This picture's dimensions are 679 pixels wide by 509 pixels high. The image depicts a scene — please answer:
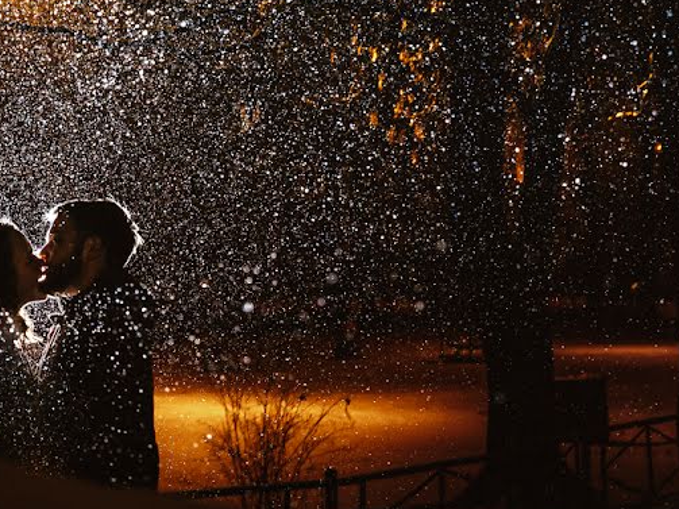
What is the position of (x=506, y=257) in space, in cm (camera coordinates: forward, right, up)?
(826, 147, -2)

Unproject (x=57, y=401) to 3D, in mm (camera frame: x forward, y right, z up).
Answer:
(2443, -773, -405)

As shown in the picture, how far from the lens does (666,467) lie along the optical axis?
10760 millimetres

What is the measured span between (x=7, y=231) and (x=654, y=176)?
9792 mm

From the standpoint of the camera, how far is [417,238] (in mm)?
29268

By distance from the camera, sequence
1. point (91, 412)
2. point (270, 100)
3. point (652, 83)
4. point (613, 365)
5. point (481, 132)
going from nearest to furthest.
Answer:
1. point (91, 412)
2. point (481, 132)
3. point (652, 83)
4. point (270, 100)
5. point (613, 365)

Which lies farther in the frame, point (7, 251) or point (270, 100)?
point (270, 100)

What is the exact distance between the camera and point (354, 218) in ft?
94.9

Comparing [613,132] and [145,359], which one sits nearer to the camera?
[145,359]

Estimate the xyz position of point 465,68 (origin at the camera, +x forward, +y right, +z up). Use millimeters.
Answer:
(8127, 1103, 1652)

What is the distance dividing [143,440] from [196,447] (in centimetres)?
951

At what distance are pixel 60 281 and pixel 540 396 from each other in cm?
655

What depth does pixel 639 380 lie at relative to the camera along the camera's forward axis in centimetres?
2067

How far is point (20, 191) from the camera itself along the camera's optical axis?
29.3 m

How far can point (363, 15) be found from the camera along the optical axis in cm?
859

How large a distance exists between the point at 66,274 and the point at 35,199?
28712mm

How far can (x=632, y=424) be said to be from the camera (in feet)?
27.9

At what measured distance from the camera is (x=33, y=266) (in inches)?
104

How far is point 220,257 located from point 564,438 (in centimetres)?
3058

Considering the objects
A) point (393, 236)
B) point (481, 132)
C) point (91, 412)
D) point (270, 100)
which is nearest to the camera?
point (91, 412)

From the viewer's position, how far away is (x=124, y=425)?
2.50m

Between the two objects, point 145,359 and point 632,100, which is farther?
point 632,100

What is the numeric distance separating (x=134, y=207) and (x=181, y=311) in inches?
374
